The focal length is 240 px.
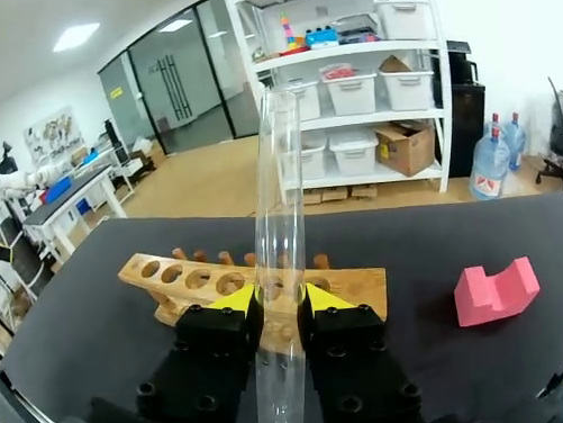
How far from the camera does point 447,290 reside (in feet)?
0.604

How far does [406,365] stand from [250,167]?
7.877 feet

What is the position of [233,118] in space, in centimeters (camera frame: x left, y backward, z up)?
(70.3, -319.5, 132.8)

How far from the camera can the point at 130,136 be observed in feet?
12.129

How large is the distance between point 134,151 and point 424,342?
4001 mm

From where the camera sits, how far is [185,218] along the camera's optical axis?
422 millimetres

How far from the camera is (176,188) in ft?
8.229

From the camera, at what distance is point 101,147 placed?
10.064 feet

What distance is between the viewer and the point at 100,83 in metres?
3.194

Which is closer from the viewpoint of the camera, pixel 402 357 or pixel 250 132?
pixel 402 357

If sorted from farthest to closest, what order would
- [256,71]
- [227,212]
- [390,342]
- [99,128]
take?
[99,128] > [227,212] > [256,71] > [390,342]

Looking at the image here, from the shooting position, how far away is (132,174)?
3011 mm

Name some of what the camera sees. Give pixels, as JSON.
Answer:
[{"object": "tube", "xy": [278, 164]}]

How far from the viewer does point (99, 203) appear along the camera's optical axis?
2.859 metres

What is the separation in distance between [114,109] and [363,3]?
449.7 cm

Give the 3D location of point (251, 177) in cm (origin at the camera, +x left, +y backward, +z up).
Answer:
(29.0, -224.6, 32.6)

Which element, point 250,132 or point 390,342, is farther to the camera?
point 250,132

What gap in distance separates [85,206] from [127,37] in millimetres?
2915
